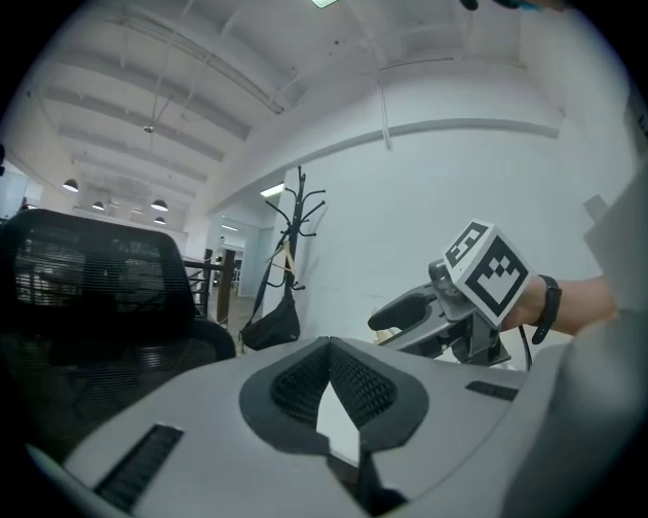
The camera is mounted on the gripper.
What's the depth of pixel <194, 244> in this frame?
roughly 3.76 m

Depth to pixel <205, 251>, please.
roughly 2.82 m

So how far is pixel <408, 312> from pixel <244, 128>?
roughly 3.68 m

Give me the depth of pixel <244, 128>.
roughly 2.28 m

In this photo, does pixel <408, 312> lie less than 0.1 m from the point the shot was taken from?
nope

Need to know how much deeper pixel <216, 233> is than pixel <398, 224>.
roughly 2.79 m

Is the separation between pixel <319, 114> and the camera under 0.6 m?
nope

